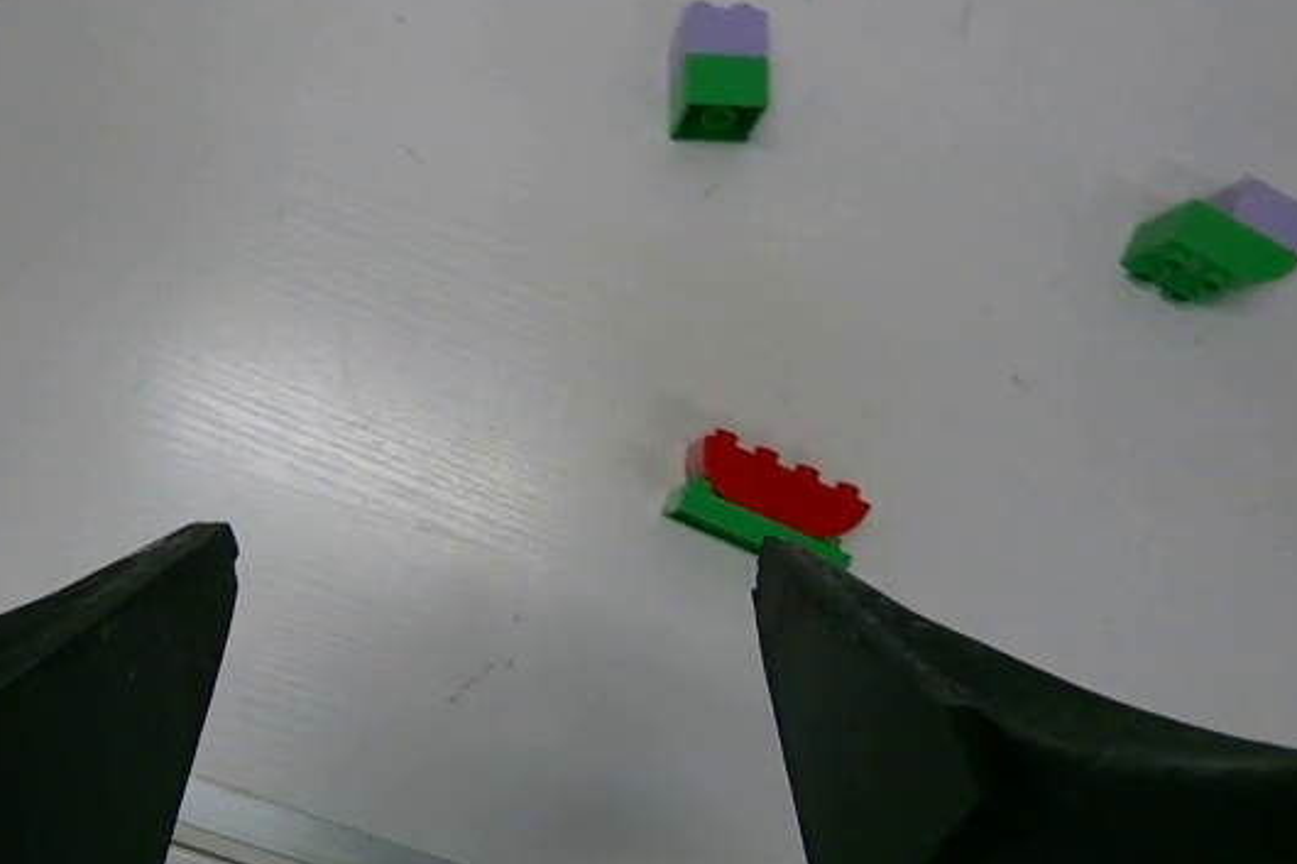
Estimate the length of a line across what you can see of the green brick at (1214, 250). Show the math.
Actual size: about 3.6 cm
Opposite edges: (1185, 302), (1234, 217)
Size in pixels = sqrt((1234 - 1185)^2 + (302 - 217)^2) = 98 px
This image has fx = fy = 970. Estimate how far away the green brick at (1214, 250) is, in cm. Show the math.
Depth = focal length * actual size / size in pixels = 970 * 3.6 / 98 = 35.6 cm
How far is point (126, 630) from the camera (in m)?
0.11
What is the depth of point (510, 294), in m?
0.37
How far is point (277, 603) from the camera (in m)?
0.35
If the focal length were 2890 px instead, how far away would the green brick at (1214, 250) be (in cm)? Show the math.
Depth = focal length * actual size / size in pixels = 2890 * 3.6 / 98 = 106.2 cm
